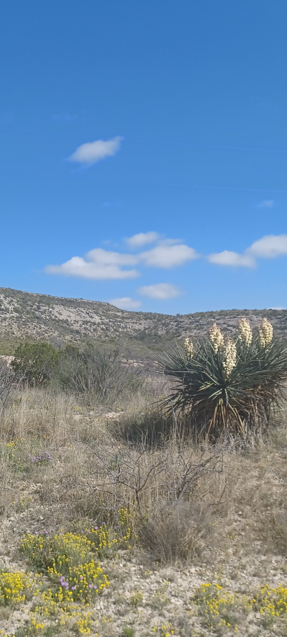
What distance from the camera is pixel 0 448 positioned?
8039mm

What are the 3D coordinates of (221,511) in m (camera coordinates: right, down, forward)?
(0.89, 2.22, 5.79)

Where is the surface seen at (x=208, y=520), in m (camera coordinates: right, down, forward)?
(0.68, 2.14, 5.34)

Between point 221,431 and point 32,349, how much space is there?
882 cm

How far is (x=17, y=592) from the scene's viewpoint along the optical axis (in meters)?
4.47

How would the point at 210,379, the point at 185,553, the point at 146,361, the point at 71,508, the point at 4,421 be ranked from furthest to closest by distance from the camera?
1. the point at 146,361
2. the point at 4,421
3. the point at 210,379
4. the point at 71,508
5. the point at 185,553

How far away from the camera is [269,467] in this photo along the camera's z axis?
7129 mm

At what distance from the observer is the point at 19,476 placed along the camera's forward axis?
23.3ft

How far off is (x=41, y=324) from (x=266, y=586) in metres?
35.9

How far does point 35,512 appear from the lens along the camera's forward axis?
6114 mm

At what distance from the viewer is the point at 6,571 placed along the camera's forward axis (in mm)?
4857

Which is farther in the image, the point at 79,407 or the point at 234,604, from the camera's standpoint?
the point at 79,407

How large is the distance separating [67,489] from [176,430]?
2.29m

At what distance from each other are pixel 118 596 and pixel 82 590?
0.32 metres

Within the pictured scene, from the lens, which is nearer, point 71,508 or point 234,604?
point 234,604

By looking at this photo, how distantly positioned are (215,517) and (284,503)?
808 millimetres

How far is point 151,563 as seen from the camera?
16.6ft

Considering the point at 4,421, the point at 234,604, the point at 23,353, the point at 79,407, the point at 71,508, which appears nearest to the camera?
the point at 234,604

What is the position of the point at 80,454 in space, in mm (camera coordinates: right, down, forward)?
(-967, 2093, 7614)

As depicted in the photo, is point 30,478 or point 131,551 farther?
point 30,478

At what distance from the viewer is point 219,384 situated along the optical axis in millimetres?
7723

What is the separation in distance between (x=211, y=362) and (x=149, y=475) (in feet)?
8.91

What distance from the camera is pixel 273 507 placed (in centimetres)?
590
